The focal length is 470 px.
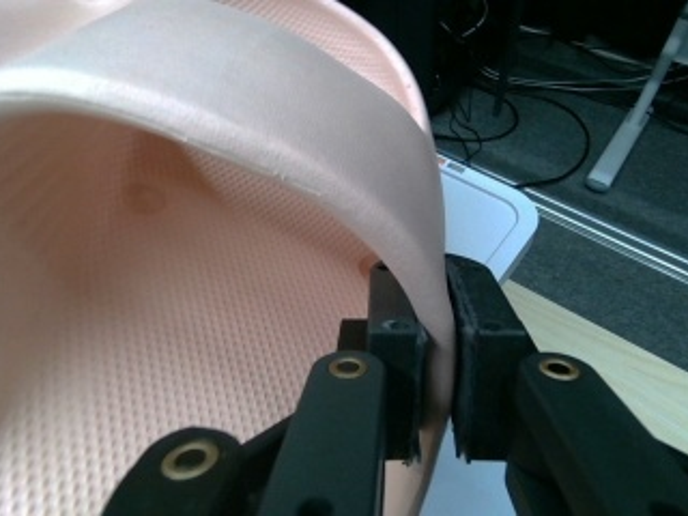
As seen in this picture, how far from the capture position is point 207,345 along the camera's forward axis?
0.462 ft

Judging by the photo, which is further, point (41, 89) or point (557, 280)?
point (557, 280)

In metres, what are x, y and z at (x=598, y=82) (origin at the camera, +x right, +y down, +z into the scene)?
(0.962, -0.662, 1.690)

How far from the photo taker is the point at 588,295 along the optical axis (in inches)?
46.45

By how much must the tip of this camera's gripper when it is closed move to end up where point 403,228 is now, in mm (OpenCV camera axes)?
(-7, -11, -33)

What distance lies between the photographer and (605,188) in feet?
4.490

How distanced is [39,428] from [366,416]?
86 millimetres

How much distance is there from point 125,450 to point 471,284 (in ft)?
0.279

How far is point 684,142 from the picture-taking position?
4.891ft

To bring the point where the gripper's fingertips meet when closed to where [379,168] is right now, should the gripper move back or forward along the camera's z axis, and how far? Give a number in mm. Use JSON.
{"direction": "back", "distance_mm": 30}

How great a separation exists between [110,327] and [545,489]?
11.5 centimetres

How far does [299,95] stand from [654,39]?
2.225 metres

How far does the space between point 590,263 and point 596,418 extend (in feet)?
4.418

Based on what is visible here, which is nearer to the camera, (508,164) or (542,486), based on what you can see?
(542,486)

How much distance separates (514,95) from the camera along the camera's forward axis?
172.0 cm

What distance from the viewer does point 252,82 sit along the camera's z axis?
7.8 cm

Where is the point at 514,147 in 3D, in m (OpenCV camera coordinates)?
(0.579, -0.375, 1.542)

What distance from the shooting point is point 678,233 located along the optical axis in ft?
4.174

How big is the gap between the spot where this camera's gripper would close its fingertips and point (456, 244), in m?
0.112

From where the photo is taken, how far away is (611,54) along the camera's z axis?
184.5 cm

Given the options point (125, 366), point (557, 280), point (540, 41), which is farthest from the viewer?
point (540, 41)

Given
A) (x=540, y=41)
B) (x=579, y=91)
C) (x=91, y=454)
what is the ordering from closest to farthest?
(x=91, y=454)
(x=579, y=91)
(x=540, y=41)

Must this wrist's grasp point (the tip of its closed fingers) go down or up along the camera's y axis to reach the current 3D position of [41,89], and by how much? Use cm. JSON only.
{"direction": "up", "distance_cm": 3.0}

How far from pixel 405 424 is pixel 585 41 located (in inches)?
89.34

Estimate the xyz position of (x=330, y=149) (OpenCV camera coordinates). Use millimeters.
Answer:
(-2, -18, 76)

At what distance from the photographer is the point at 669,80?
167.4 cm

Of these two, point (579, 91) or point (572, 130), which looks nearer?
point (572, 130)
